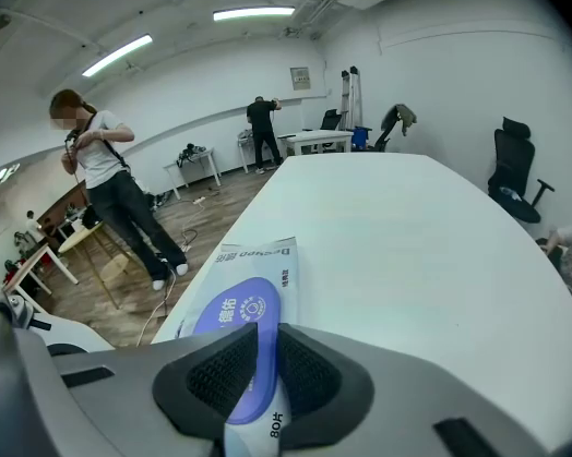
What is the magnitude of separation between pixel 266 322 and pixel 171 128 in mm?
4274

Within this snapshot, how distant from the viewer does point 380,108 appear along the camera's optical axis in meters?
2.463

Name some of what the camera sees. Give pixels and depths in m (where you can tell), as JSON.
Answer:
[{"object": "lid", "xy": [238, 312], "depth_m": 0.109}, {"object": "person", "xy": [107, 192]}]

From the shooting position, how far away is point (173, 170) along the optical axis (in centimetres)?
324.2

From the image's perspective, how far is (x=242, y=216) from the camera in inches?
12.16

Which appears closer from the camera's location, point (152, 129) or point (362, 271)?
point (362, 271)

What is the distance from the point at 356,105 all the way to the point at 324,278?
3.940 meters

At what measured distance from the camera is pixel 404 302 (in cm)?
13.7

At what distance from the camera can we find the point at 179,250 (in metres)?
1.286

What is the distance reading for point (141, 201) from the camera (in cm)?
94.5

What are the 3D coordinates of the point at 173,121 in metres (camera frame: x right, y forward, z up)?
(-2.331, 2.738, 2.364)

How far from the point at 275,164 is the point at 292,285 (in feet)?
12.751

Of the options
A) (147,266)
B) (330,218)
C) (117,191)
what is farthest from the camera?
(147,266)

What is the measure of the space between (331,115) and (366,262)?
3.901 meters

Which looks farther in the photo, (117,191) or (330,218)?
(117,191)

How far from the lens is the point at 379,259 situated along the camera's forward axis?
0.188 meters

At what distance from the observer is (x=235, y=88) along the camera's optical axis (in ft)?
9.394

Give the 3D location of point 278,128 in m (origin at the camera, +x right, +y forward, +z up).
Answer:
(-0.125, 3.698, 2.431)
